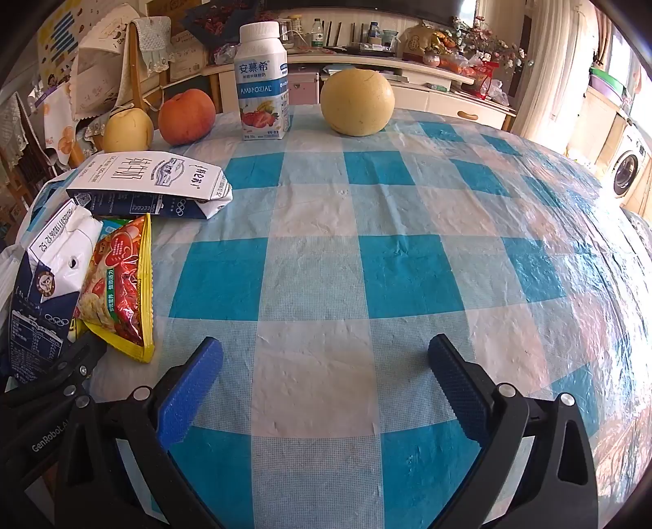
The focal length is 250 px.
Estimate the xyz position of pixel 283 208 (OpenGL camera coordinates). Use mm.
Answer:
(-31, 43, -172)

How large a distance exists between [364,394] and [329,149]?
0.700 feet

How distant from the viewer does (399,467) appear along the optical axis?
80mm

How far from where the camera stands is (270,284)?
0.135m

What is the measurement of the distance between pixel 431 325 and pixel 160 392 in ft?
0.412

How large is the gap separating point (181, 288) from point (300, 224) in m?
0.086

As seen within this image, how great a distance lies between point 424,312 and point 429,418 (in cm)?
5.6

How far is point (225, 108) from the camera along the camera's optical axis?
3.591 feet

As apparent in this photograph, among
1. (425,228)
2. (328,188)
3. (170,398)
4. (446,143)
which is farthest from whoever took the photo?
(446,143)

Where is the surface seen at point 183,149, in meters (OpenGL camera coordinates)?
(-0.177, 0.147, -0.245)

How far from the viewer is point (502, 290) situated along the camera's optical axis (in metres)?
0.133

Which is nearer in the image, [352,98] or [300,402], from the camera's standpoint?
[300,402]

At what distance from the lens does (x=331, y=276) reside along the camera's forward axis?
13.9 centimetres

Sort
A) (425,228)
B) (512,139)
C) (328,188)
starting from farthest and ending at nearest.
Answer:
1. (512,139)
2. (328,188)
3. (425,228)

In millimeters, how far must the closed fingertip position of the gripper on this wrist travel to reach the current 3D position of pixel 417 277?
60

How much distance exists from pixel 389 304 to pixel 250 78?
240 mm

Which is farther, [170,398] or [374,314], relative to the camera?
[374,314]

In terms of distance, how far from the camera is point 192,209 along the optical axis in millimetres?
162

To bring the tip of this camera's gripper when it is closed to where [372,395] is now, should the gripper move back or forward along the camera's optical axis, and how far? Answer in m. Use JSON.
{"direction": "back", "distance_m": 0.028}

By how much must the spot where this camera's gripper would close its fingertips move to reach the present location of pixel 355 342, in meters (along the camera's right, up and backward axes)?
(0.012, 0.001, 0.013)

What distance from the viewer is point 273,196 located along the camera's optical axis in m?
0.181

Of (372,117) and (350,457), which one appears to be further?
(372,117)

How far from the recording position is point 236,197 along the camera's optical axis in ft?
0.597

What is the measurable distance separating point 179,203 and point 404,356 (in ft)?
0.588

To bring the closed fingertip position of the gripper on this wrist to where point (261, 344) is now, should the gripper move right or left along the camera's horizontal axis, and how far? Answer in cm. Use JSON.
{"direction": "left", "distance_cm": 3.3}

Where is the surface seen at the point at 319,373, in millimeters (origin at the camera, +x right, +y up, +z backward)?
(-4, -48, -107)

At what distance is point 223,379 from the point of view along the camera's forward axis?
0.104 m
